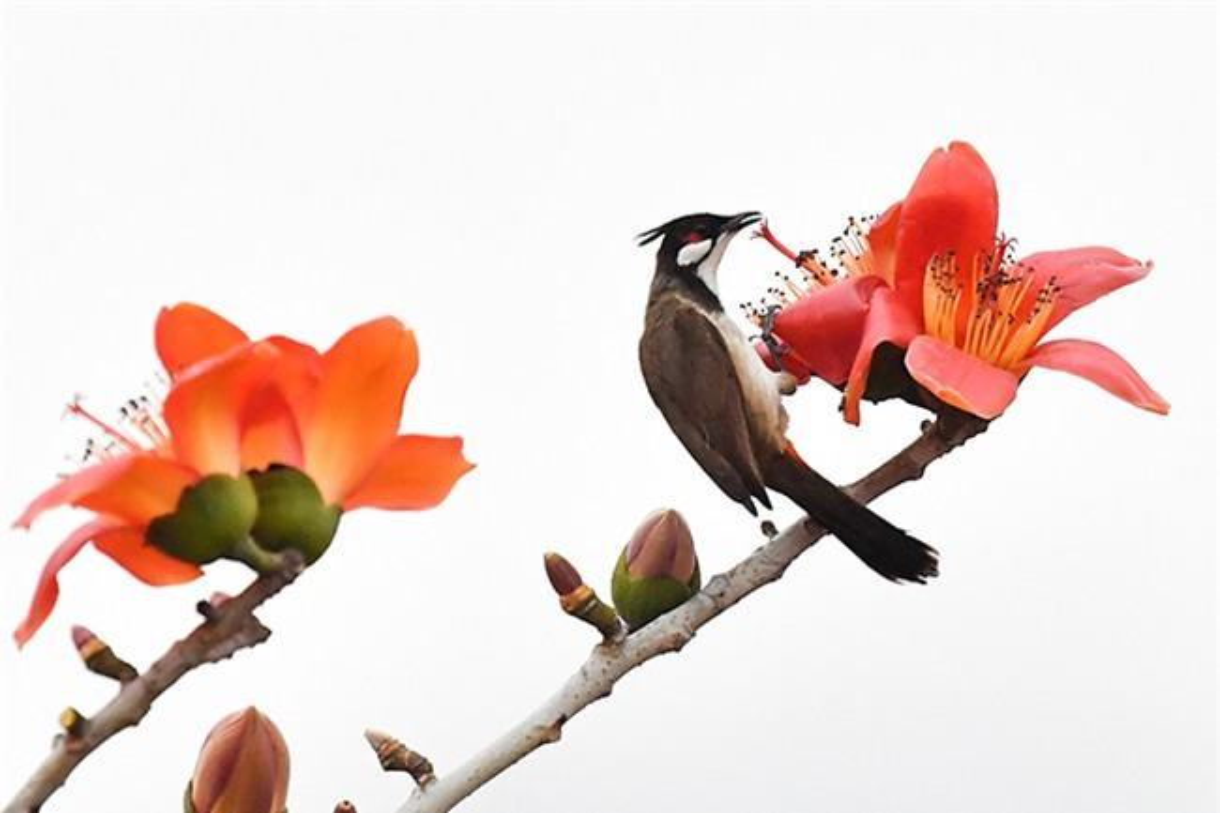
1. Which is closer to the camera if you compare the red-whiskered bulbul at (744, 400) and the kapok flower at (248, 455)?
kapok flower
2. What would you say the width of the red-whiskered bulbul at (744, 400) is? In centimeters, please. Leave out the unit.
5.3
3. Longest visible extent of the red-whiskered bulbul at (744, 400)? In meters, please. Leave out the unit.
0.192
